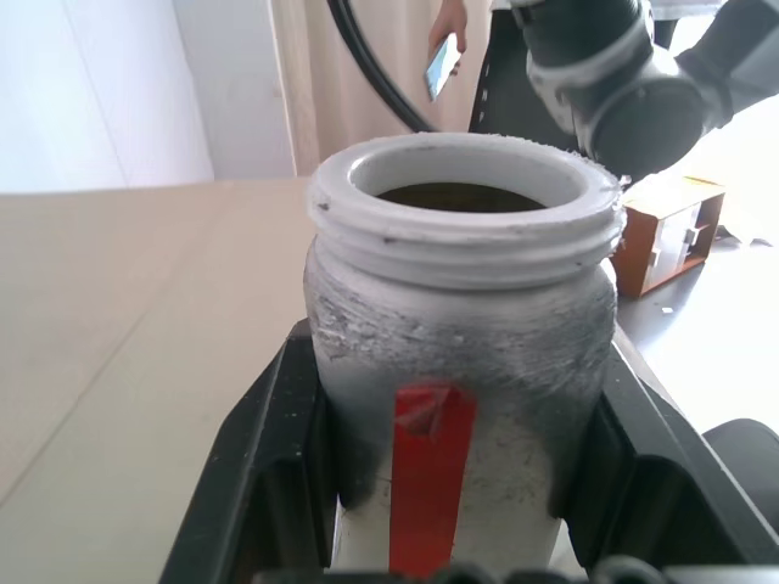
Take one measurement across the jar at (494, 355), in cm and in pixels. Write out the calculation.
Physical span ≈ 3.8 cm
Opposite edges: (315, 353), (605, 357)
Apparent span = √((605 − 315)² + (357 − 353)²) = 290 px
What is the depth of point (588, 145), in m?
0.26
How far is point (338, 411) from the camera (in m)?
0.07
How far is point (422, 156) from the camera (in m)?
0.07
